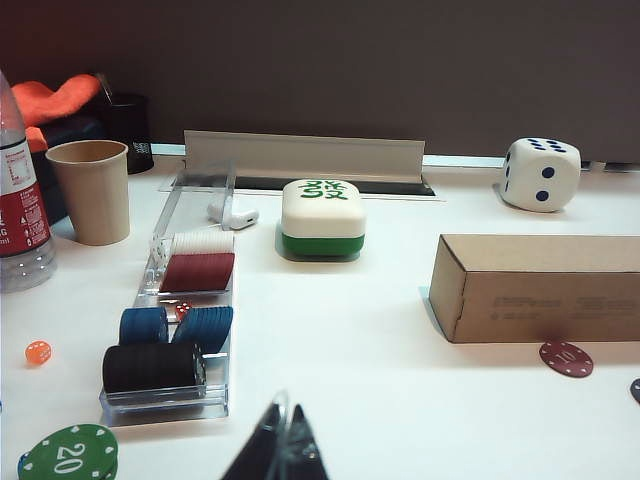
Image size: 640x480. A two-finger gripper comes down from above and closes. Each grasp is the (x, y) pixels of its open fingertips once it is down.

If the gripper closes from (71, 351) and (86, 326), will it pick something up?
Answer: No

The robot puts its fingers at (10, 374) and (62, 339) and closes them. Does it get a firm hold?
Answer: Yes

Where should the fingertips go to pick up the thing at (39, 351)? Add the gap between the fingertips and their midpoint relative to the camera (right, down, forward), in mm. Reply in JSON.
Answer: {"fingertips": [[25, 373], [50, 342]], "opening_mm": 32, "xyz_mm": [-207, 83, 326]}

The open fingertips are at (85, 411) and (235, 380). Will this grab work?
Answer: Yes

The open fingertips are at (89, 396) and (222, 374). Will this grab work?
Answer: Yes

